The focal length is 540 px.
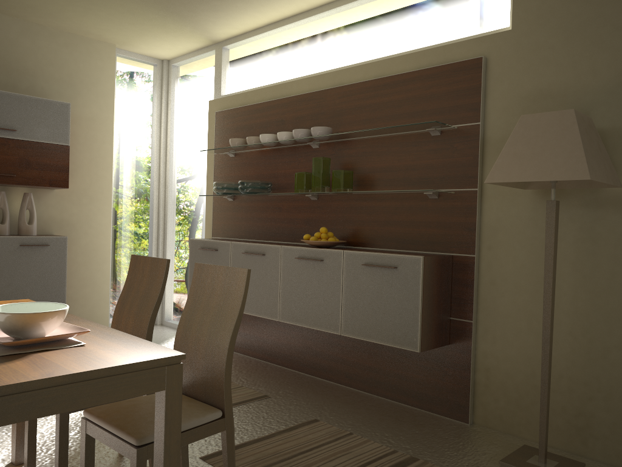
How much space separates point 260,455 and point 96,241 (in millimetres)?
3523

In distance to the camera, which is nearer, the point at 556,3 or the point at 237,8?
the point at 556,3

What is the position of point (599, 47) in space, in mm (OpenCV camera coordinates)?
(1529, -988, 2858)

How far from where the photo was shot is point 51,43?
5.14 m

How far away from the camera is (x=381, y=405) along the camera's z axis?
11.9ft

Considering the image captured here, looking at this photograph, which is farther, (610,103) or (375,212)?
(375,212)

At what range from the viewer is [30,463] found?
2.47 m

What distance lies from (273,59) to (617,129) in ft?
9.89

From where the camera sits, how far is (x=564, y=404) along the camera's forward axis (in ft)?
9.72

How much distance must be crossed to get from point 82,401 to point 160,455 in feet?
1.10

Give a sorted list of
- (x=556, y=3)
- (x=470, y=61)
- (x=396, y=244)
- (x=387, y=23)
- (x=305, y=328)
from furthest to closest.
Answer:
(x=305, y=328) → (x=387, y=23) → (x=396, y=244) → (x=470, y=61) → (x=556, y=3)

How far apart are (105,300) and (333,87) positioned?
3288 mm

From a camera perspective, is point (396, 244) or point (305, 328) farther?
point (305, 328)

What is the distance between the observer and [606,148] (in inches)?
111

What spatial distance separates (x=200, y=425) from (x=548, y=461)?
1838 millimetres

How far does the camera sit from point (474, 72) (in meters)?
3.32

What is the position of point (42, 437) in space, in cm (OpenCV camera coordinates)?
(-146, 111, 292)

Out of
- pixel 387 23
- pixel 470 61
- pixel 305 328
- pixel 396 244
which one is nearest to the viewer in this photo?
pixel 470 61

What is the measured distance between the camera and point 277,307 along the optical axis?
4041 millimetres

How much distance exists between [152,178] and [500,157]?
434 cm

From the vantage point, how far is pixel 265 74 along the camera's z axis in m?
4.94

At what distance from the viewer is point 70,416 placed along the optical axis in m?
3.24

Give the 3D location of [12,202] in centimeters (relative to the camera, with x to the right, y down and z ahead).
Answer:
(-274, -29, 494)
